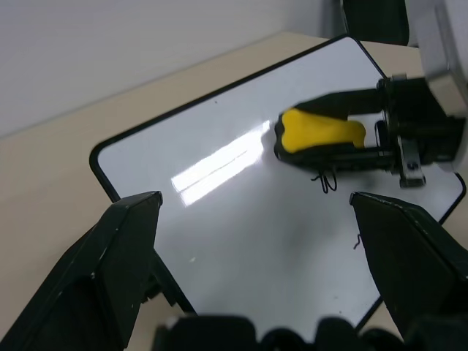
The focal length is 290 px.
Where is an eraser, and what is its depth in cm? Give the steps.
Location: (319, 133)
Edges: (284, 130), (365, 130)
Span in pixels = 365 - 284 = 81 px
True span ~ 5.9 cm
Depth = focal length * true span / span in pixels = 290 * 5.9 / 81 = 21.1 cm
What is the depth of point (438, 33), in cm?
11.7
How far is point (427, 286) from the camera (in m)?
0.066
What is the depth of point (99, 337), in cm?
6.4
